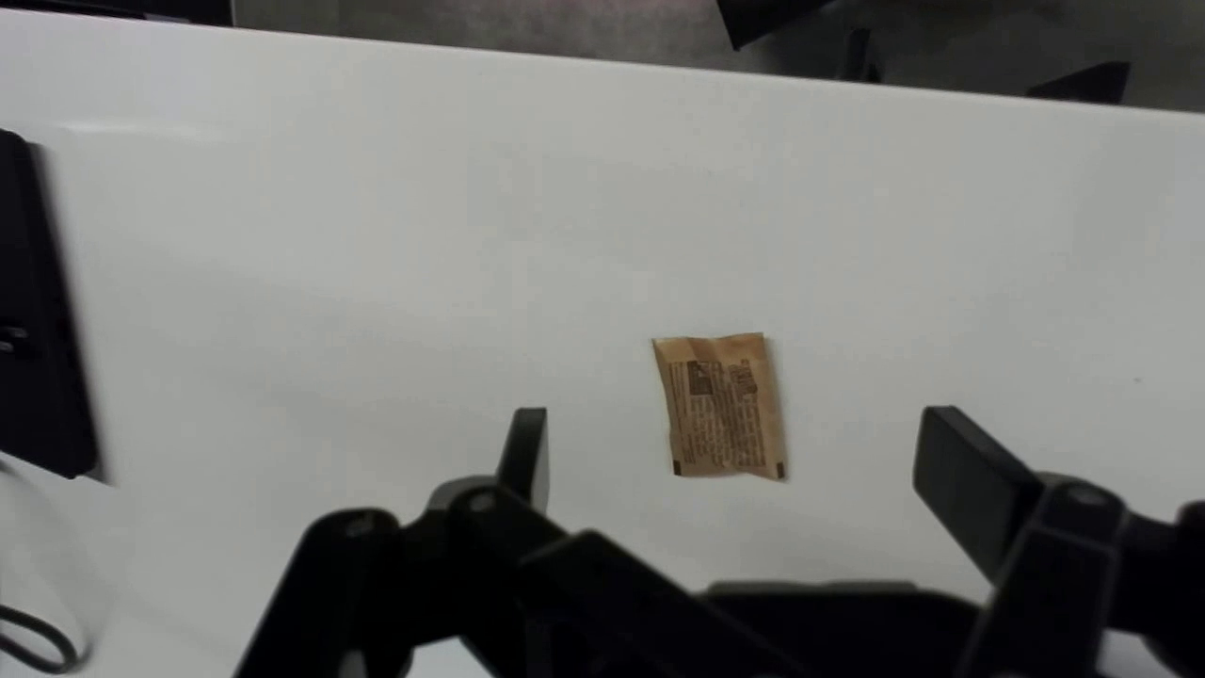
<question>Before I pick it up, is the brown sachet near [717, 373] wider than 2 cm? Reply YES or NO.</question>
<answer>YES</answer>
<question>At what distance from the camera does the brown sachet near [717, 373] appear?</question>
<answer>28.2 cm</answer>
